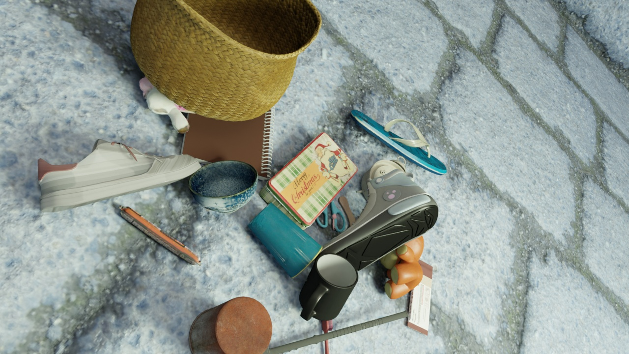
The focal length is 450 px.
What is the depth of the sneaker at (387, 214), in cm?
87.9
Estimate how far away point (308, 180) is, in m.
0.87
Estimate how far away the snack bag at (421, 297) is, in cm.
95.9
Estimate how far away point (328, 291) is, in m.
0.72
